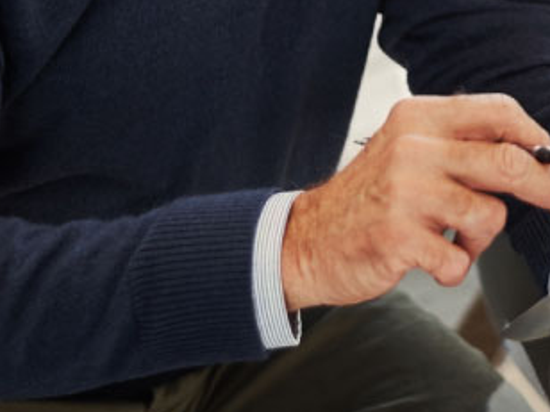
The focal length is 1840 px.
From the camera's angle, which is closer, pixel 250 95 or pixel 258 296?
pixel 258 296

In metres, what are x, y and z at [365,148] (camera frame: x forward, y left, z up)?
(1.00, -0.05, 0.03)

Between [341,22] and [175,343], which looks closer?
[175,343]

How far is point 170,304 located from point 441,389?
30 cm

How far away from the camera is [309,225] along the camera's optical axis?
1.00 metres

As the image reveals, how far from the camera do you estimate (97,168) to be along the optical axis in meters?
1.30

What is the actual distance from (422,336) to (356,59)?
258 mm

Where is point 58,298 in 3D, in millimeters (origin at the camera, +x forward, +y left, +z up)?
(1021, 116, -50)

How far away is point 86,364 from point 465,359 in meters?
0.33

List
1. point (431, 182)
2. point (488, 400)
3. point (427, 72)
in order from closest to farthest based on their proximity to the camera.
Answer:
point (431, 182) → point (488, 400) → point (427, 72)

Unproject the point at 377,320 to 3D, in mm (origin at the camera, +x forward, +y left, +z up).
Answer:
(1328, -74, -82)

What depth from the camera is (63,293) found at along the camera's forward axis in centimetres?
102

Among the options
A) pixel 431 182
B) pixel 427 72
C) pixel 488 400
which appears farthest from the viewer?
pixel 427 72

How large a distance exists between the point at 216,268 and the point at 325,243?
0.06 meters

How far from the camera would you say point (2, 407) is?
1.25 meters

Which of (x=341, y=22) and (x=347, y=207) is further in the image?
(x=341, y=22)

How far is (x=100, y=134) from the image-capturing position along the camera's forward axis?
1.28m

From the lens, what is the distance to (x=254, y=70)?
4.38 ft

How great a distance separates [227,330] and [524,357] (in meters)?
0.23

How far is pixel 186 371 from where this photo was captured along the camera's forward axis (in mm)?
1279

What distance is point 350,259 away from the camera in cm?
98

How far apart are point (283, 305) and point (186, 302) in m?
0.05

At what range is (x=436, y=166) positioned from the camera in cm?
95
